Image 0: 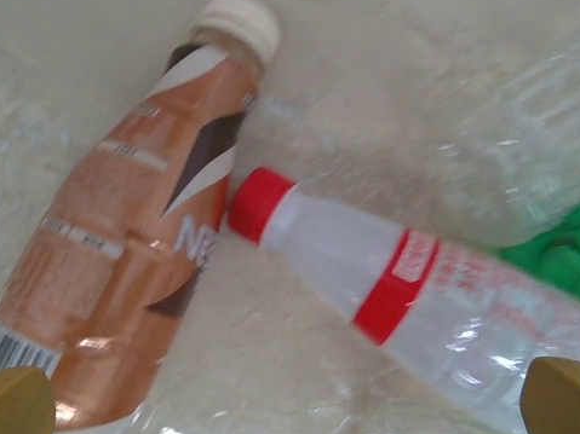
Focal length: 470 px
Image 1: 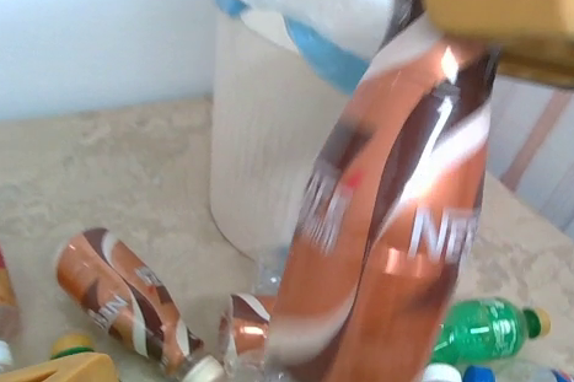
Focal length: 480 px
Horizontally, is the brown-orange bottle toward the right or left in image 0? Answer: Left
